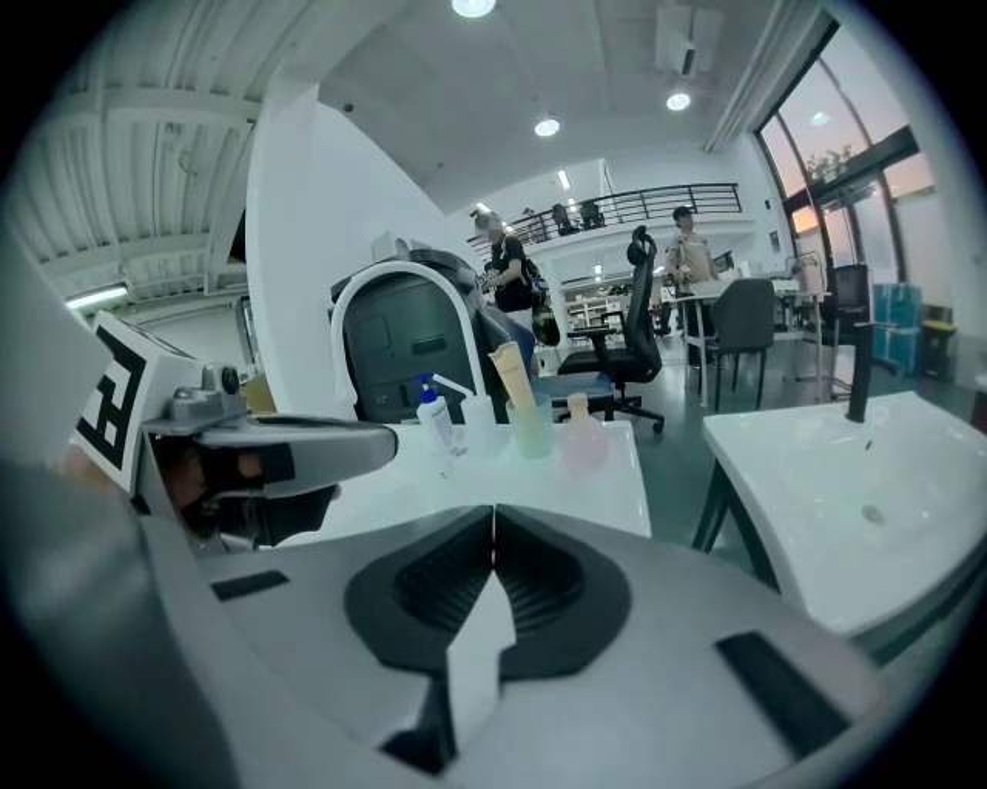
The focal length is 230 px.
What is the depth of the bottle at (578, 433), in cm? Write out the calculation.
True size ~ 6.2 cm
Edges: (563, 433), (605, 433)
Apparent size = 605 - 563 = 42 px
Depth = focal length * true size / apparent size = 230 * 6.2 / 42 = 34.0 cm
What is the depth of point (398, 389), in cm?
81.4
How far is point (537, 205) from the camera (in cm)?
461.2
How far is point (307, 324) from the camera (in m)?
0.692
